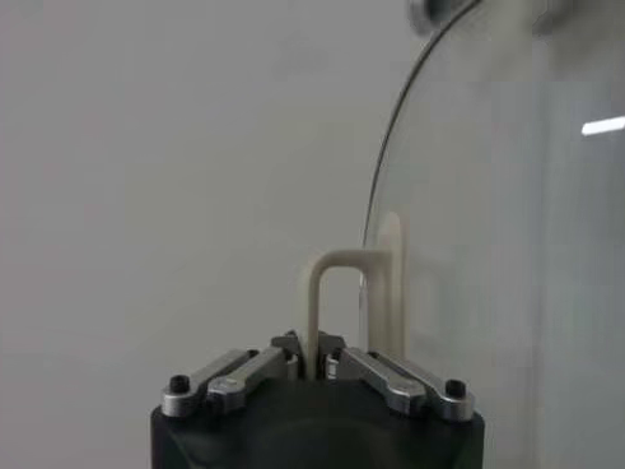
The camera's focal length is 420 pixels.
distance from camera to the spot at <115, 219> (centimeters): 56
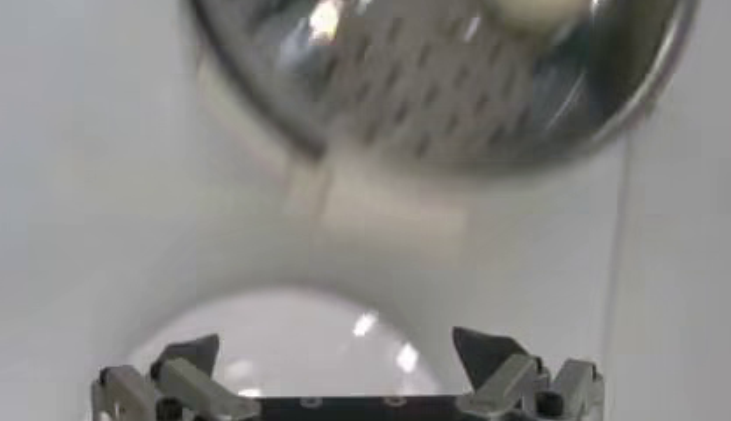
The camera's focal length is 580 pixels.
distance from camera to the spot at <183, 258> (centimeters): 44
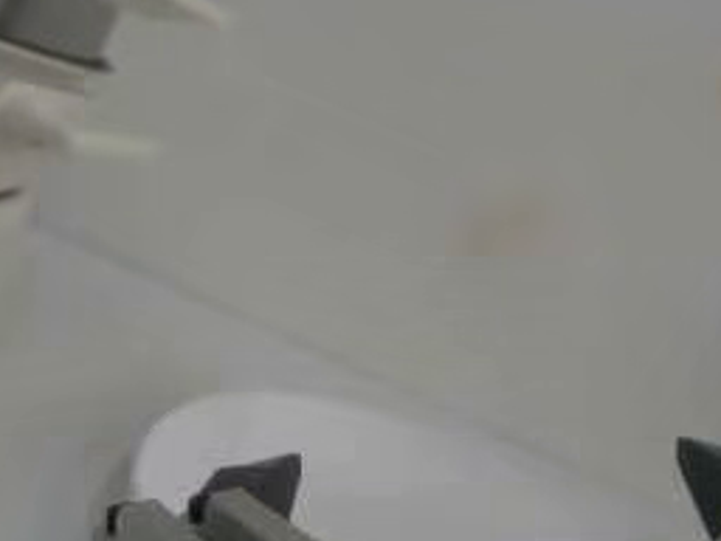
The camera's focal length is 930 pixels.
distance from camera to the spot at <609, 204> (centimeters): 68
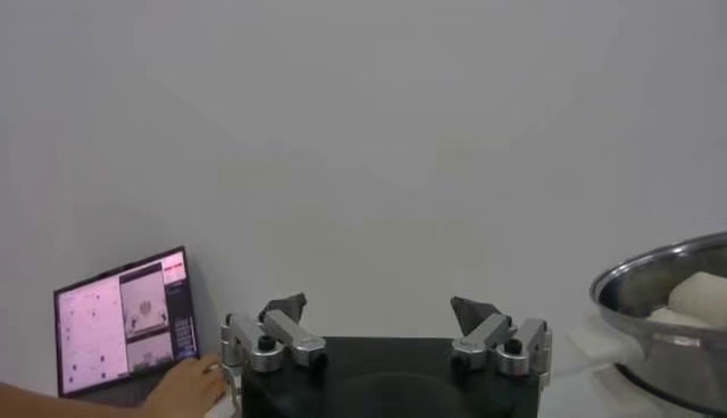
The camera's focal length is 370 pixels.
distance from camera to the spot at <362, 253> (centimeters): 73
